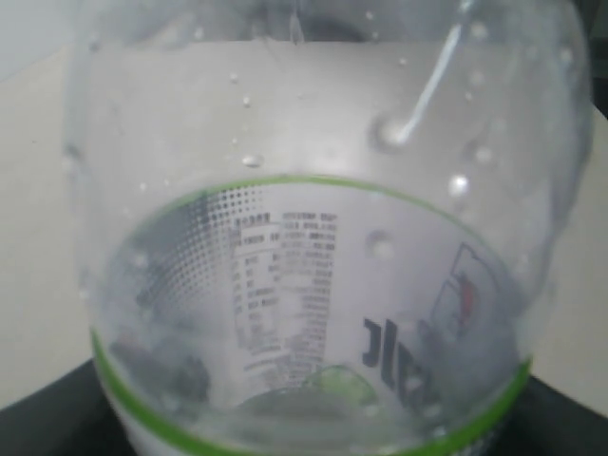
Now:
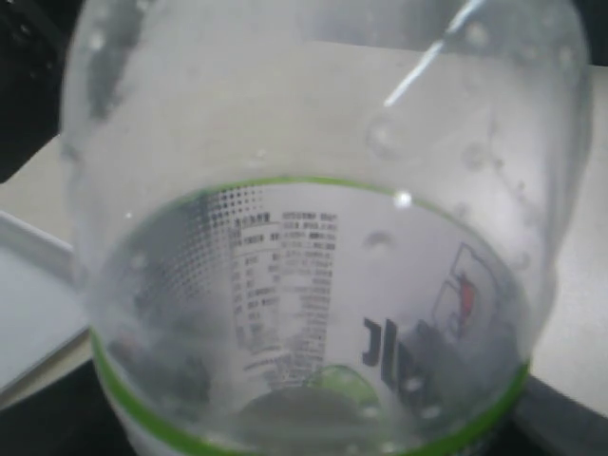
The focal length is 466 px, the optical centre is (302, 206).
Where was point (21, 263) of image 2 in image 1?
out of view
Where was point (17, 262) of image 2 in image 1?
out of view
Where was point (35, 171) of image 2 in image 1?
out of view
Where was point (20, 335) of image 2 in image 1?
out of view
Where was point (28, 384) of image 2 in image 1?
out of view
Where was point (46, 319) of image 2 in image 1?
out of view
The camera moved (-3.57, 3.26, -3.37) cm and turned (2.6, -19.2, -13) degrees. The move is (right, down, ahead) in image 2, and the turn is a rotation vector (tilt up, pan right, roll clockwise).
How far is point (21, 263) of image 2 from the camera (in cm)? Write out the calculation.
In image 1: out of view, so can't triangulate
Depth by eye ≈ 31.3 cm
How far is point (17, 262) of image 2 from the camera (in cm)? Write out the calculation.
In image 1: out of view, so can't triangulate
Depth by eye ≈ 31.4 cm
